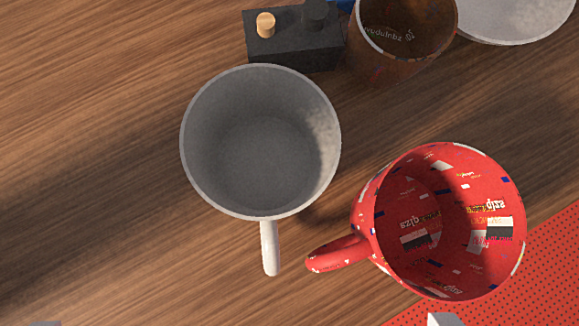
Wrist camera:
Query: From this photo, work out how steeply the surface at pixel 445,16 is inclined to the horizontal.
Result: 89 degrees.
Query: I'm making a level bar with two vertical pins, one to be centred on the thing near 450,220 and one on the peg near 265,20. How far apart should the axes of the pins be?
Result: 16.4cm.
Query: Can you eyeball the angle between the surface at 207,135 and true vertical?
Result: 4 degrees.
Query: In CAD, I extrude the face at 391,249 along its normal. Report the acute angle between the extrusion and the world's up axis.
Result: 0 degrees.
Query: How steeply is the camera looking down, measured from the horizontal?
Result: 80 degrees.
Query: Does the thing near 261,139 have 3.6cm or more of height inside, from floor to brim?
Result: Yes.
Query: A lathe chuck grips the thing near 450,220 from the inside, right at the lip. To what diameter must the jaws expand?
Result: 8.3cm.
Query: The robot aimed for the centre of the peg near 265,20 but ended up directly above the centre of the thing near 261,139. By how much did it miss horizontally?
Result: 8.7cm.
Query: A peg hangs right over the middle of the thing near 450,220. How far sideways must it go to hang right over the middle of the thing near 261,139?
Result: 11.0cm.
